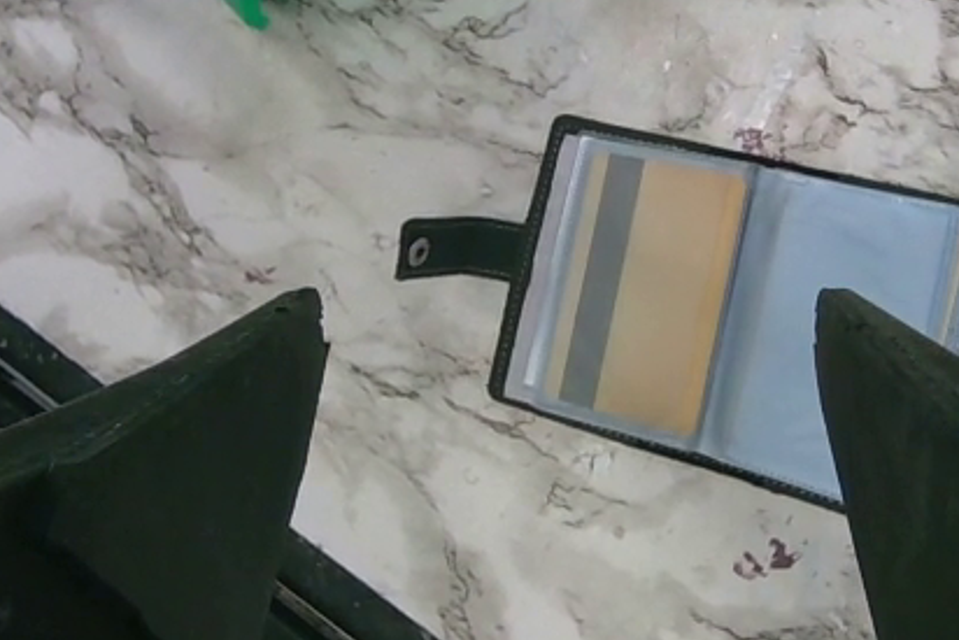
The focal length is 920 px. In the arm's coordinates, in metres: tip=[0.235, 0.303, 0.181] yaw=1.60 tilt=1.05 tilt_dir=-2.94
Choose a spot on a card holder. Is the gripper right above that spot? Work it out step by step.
Card holder: pixel (669, 264)
Spot straight below the gripper: (727, 323)
Error right in the picture ≈ -0.018 m
Error up in the picture ≈ 0.020 m
Picture right, in the arm's axes = (cos(yaw), sin(yaw)) = (cos(1.60), sin(1.60)) = (-0.029, 1.000)
Picture up, in the arm's axes = (-sin(yaw), cos(yaw)) = (-1.000, -0.029)
Move = error right · picture right + error up · picture up = -0.018 · (-0.029, 1.000) + 0.020 · (-1.000, -0.029) = (-0.019, -0.019) m
Goal = tip + move = (0.235, 0.303) + (-0.019, -0.019) = (0.216, 0.284) m
Distance to move = √((-0.019)² + (-0.019)²) = 0.027 m
Lined up (within 0.02 m)? 0.027 ≥ 0.02, so no
